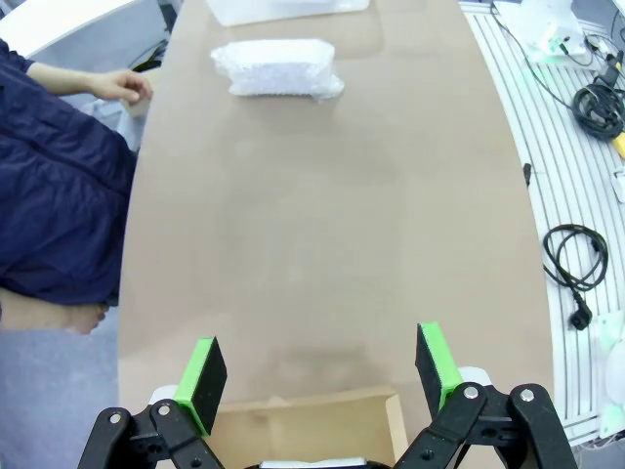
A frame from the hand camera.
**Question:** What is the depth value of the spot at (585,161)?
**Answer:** 58.2 centimeters

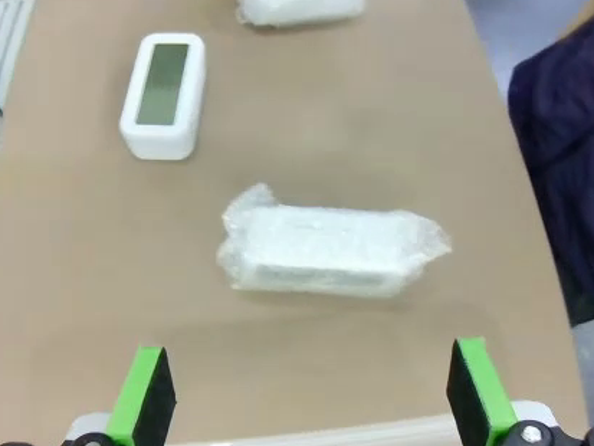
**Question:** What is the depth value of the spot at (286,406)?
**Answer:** 43.6 centimeters

